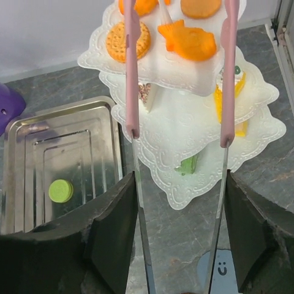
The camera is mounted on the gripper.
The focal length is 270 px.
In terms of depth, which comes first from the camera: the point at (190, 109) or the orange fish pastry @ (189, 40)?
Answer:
The orange fish pastry @ (189, 40)
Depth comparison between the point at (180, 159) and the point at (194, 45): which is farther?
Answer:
The point at (180, 159)
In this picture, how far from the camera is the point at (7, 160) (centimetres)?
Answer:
Roughly 60.6 cm
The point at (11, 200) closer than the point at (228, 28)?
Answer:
No
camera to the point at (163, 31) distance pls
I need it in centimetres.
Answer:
Roughly 26.2 cm
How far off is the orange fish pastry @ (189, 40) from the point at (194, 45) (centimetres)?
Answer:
Roughly 0.8 cm
